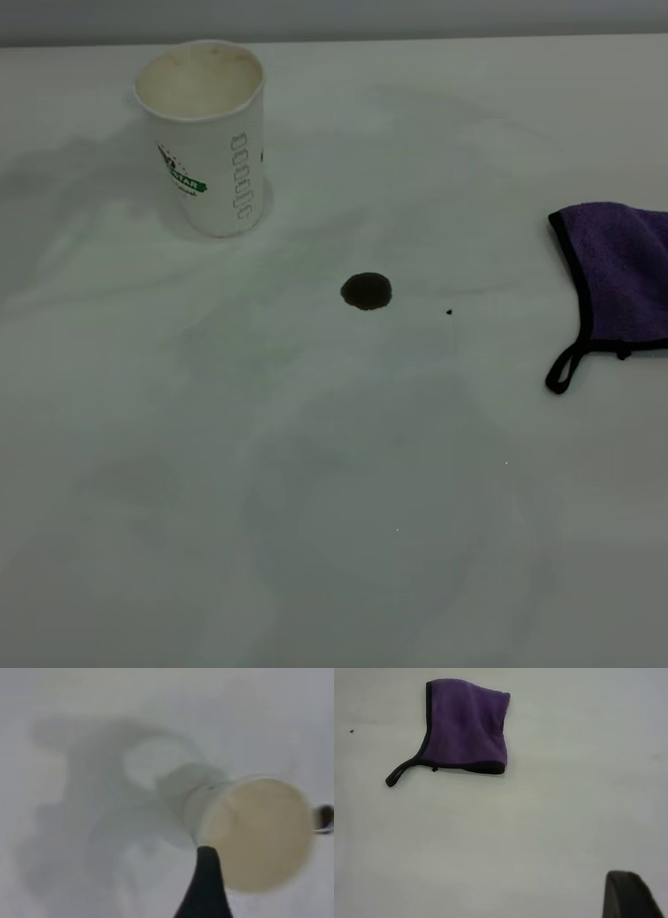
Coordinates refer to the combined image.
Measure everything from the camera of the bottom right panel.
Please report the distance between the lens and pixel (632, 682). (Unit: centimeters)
Roughly 63.1 centimeters
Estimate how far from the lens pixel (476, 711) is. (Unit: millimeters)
Roughly 574 millimeters
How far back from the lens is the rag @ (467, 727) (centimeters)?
Roughly 56.5 centimeters
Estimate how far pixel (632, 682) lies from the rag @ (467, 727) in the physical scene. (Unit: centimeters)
Roughly 23.9 centimeters
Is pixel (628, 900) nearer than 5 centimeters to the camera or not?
No
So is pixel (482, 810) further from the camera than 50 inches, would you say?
No
